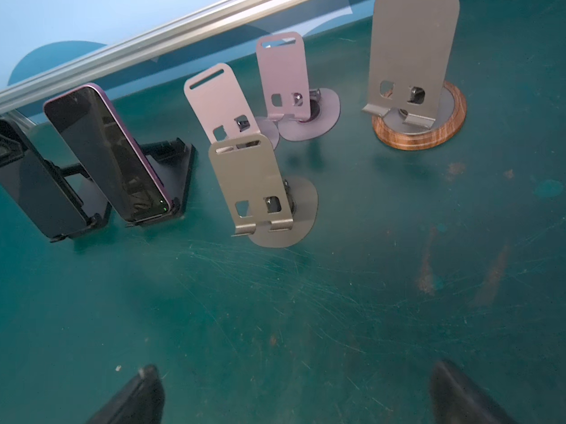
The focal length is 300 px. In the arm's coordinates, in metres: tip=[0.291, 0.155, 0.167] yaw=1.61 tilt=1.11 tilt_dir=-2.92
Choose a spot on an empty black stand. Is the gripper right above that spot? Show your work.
Empty black stand: pixel (38, 193)
Going straight down, the gripper lands at: (363, 408)
Error right in the image ≈ -0.359 m
Error up in the image ≈ 0.220 m
Image right, in the arm's axes = (cos(yaw), sin(yaw)) = (cos(1.61), sin(1.61)) = (-0.039, 0.999)
Image up, in the arm's axes = (-sin(yaw), cos(yaw)) = (-0.999, -0.039)
Move = error right · image right + error up · image up = -0.359 · (-0.039, 0.999) + 0.220 · (-0.999, -0.039) = (-0.206, -0.367) m
New position = tip + move = (0.291, 0.155) + (-0.206, -0.367) = (0.085, -0.212) m
Distance to move = √((-0.206)² + (-0.367)²) = 0.421 m
Lined up (within 0.02 m)? 0.421 ≥ 0.02, so no
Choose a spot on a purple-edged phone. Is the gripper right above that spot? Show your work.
Purple-edged phone: pixel (104, 155)
Going straight down, the gripper lands at: (363, 408)
Error right in the image ≈ -0.231 m
Error up in the image ≈ 0.220 m
Image right, in the arm's axes = (cos(yaw), sin(yaw)) = (cos(1.61), sin(1.61)) = (-0.039, 0.999)
Image up, in the arm's axes = (-sin(yaw), cos(yaw)) = (-0.999, -0.039)
Move = error right · image right + error up · image up = -0.231 · (-0.039, 0.999) + 0.220 · (-0.999, -0.039) = (-0.211, -0.239) m
New position = tip + move = (0.291, 0.155) + (-0.211, -0.239) = (0.080, -0.084) m
Distance to move = √((-0.211)² + (-0.239)²) = 0.319 m
Lined up (within 0.02 m)? 0.319 ≥ 0.02, so no
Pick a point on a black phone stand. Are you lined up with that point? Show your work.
Black phone stand: pixel (179, 165)
Going straight down, the gripper lands at: (363, 408)
Error right in the image ≈ -0.209 m
Error up in the image ≈ 0.273 m
Image right, in the arm's axes = (cos(yaw), sin(yaw)) = (cos(1.61), sin(1.61)) = (-0.039, 0.999)
Image up, in the arm's axes = (-sin(yaw), cos(yaw)) = (-0.999, -0.039)
Move = error right · image right + error up · image up = -0.209 · (-0.039, 0.999) + 0.273 · (-0.999, -0.039) = (-0.265, -0.219) m
New position = tip + move = (0.291, 0.155) + (-0.265, -0.219) = (0.026, -0.064) m
Distance to move = √((-0.265)² + (-0.219)²) = 0.344 m
Lined up (within 0.02 m)? 0.344 ≥ 0.02, so no
